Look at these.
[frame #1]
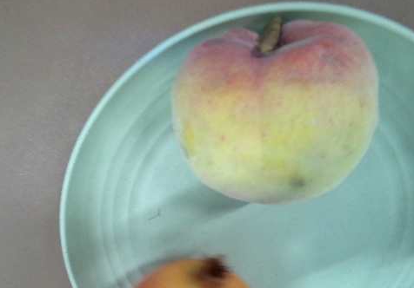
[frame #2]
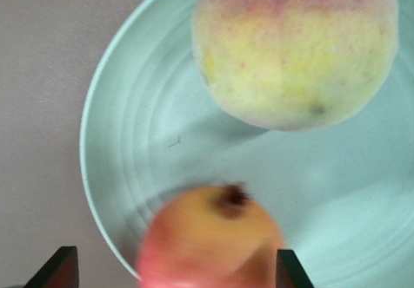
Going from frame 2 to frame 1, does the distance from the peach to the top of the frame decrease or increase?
increase
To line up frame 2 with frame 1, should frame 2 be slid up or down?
down
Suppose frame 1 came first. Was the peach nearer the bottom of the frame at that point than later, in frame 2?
yes
